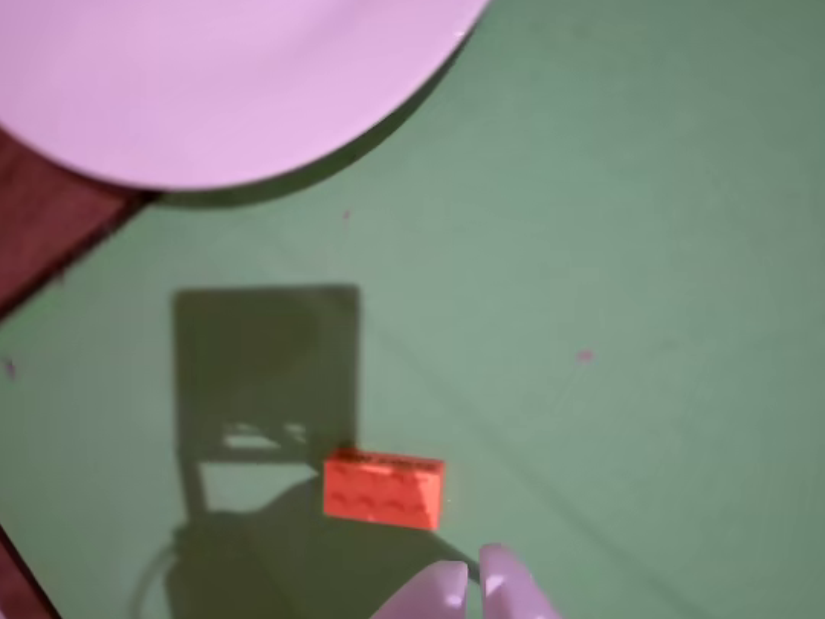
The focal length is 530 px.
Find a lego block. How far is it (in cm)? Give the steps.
Pixel: (384, 486)
Opposite edges: (324, 480), (442, 496)
Apparent size = √((442 - 324)² + (496 - 480)²) = 119 px
Real size ≈ 3.6 cm
Distance from the camera = focal length × real size / apparent size = 530 × 3.6 / 119 = 16.0 cm
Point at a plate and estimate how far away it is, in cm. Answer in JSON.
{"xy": [194, 68], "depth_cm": 15.5}
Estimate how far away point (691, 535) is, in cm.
14.8
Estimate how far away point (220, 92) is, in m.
0.152
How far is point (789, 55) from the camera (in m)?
0.131
